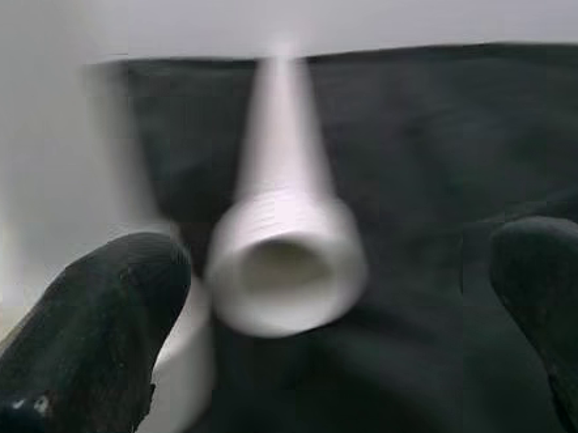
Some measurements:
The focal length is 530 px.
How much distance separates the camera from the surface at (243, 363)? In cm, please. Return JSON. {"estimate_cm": 16.9}
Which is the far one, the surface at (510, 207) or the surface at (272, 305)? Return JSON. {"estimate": "surface at (510, 207)"}
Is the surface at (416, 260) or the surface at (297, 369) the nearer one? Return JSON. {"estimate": "surface at (297, 369)"}
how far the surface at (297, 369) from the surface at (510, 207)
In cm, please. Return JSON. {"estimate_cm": 13.1}
